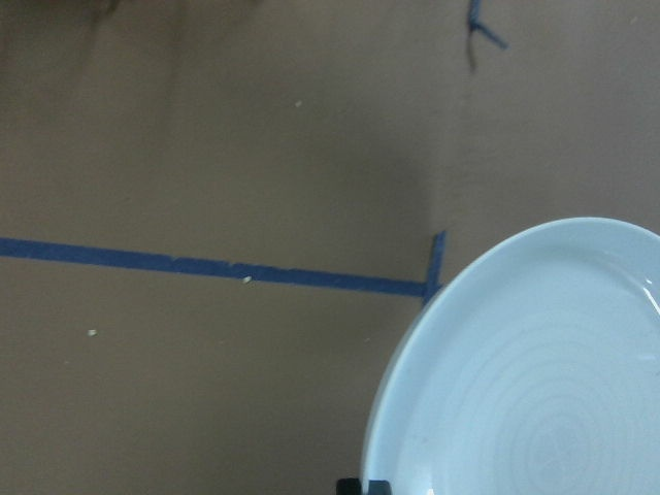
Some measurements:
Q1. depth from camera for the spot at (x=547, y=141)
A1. About 13.5 inches.

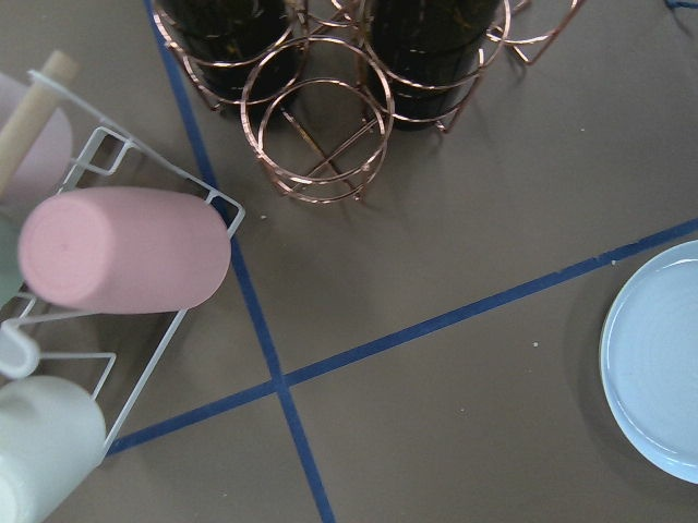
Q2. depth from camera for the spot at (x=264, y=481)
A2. About 15.3 inches.

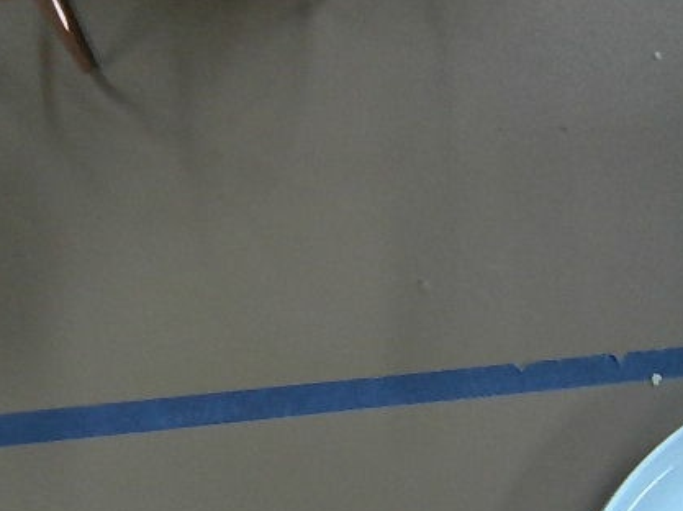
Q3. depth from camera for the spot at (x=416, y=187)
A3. About 9.9 inches.

